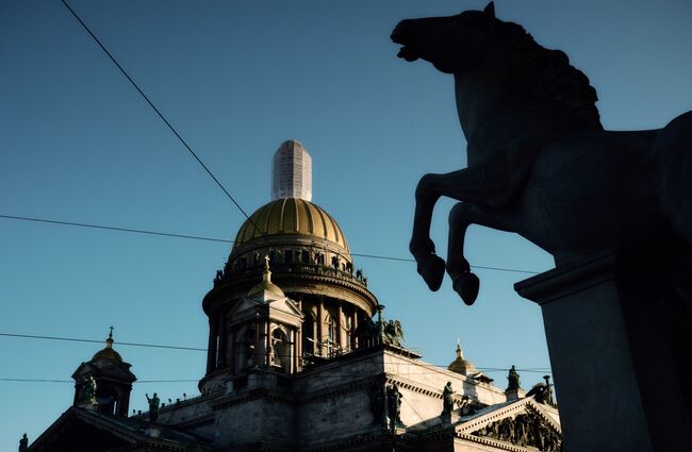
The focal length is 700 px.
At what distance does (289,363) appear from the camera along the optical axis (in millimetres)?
41969

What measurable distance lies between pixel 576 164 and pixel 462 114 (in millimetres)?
1374

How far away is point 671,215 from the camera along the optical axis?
4.50m

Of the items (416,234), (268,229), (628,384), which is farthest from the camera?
(268,229)

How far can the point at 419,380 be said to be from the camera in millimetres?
38438

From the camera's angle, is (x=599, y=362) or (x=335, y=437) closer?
(x=599, y=362)

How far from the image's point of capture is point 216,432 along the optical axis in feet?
130

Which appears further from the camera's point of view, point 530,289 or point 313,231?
point 313,231

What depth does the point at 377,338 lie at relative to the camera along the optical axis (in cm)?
4022

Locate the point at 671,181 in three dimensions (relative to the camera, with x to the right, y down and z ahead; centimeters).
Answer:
(208, -29, 449)

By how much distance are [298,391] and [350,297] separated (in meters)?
15.8

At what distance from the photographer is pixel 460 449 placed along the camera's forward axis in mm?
33750

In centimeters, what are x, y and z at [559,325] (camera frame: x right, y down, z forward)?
(154, 72, 508)

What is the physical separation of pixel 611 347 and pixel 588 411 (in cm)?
45

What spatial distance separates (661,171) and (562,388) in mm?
1614

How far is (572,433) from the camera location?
186 inches

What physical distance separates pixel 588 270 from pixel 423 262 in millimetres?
1547

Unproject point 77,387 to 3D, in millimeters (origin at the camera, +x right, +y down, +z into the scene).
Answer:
(-19259, 11593, 50406)

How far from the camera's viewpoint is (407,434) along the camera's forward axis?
33.9 meters

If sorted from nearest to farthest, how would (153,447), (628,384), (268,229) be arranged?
(628,384) < (153,447) < (268,229)

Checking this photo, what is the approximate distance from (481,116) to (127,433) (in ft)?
119

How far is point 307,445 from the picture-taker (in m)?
37.4

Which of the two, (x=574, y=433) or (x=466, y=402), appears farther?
(x=466, y=402)
